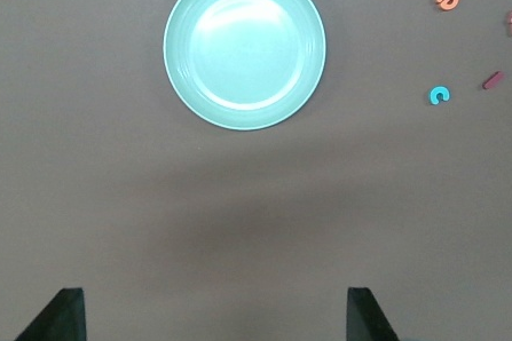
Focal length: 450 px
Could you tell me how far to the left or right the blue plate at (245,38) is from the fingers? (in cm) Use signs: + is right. +1.0
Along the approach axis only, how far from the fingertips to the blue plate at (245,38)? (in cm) 40.8
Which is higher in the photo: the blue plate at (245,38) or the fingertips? the blue plate at (245,38)
